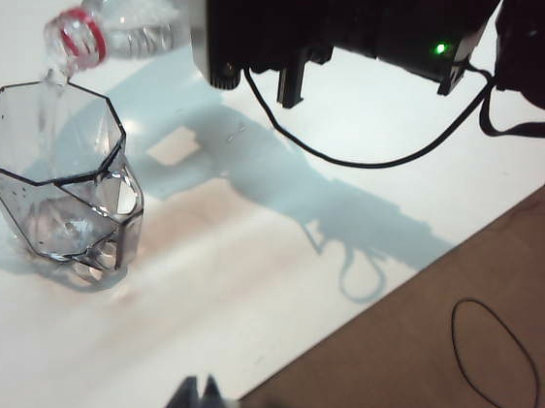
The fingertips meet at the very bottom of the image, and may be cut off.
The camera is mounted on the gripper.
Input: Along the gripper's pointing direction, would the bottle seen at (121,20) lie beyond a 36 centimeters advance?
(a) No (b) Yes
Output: (a) No
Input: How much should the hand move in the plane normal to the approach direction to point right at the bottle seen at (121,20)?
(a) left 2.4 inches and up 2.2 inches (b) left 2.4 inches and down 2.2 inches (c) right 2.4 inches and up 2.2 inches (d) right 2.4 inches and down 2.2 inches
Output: (a) left 2.4 inches and up 2.2 inches
